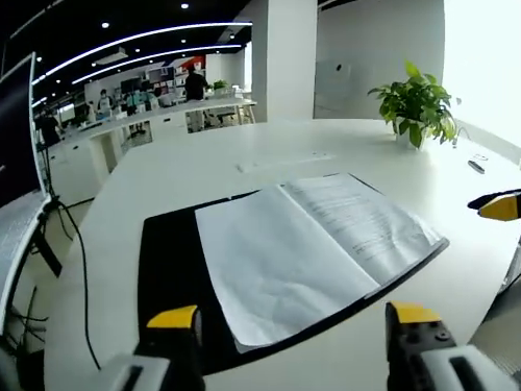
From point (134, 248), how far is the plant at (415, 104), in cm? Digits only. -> 97.9
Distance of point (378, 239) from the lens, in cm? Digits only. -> 29.7
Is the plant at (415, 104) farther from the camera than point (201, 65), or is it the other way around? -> point (201, 65)
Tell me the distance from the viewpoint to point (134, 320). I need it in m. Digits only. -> 0.212
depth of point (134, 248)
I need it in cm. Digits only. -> 33.4
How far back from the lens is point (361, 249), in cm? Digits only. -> 28.3
